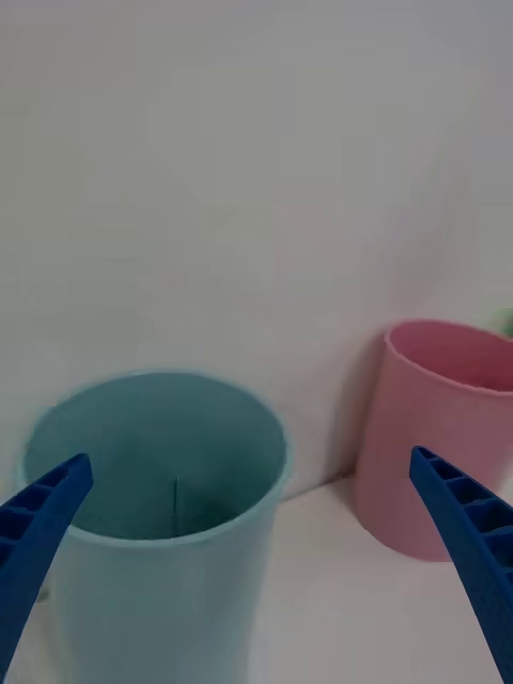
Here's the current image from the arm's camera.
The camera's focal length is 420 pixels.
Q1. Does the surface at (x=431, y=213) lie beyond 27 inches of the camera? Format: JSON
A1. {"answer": false}

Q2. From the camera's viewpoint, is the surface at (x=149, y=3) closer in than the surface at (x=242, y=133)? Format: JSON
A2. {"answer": true}

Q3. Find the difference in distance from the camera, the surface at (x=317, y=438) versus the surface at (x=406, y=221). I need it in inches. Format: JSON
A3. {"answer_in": 3.2}

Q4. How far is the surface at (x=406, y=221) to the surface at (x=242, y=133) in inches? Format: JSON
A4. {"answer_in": 7.8}

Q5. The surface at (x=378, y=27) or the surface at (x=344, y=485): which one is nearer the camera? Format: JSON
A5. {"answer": "surface at (x=378, y=27)"}

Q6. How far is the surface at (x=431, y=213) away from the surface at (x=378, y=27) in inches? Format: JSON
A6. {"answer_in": 6.9}

